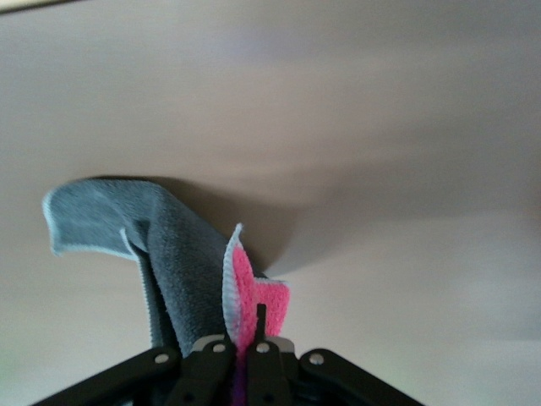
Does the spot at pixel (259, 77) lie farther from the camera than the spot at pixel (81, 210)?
no
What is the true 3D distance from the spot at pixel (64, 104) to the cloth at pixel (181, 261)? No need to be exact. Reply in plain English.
They're about 125 millimeters apart.
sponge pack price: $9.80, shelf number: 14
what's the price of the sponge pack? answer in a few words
$9.80
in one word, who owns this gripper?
unknown
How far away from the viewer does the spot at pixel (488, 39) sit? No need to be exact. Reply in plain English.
170 millimeters from the camera.
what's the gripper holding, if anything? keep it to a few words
a blue-grey and pink cloth
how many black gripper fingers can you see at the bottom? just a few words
two fingers
